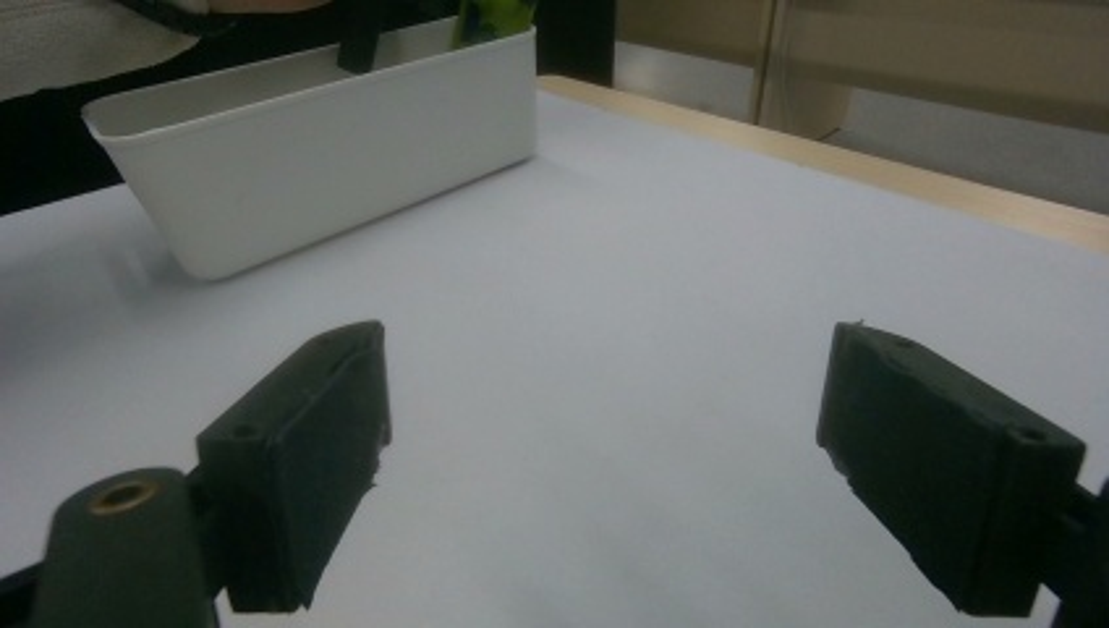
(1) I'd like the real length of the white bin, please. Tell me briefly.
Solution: Roughly 258 mm at its longest.
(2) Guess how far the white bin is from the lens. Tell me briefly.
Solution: Approximately 323 mm.
